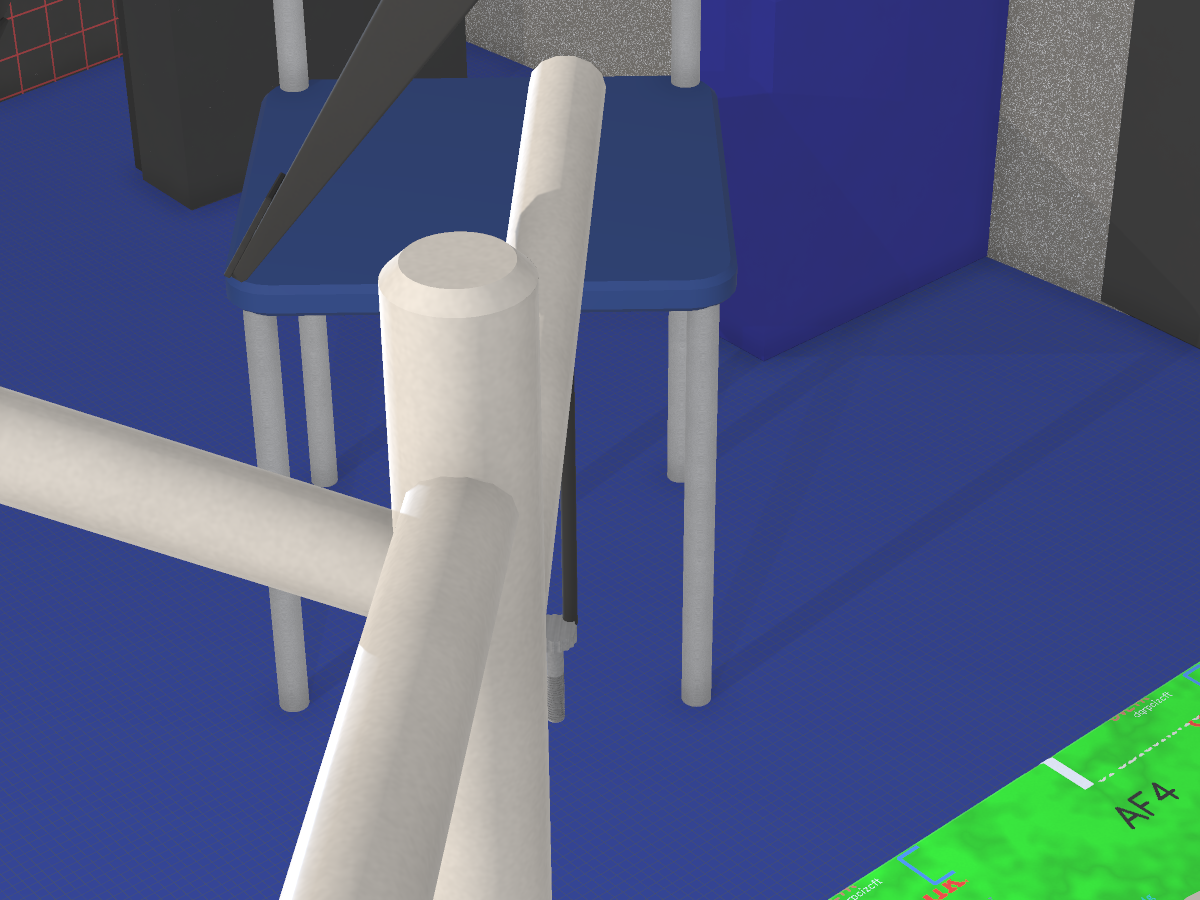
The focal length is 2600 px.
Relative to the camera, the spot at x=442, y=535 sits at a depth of 0.24 m.
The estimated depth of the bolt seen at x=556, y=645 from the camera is 0.40 m.
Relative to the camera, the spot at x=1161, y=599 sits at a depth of 2.59 m.
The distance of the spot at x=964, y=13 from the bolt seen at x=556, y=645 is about 2.63 m.
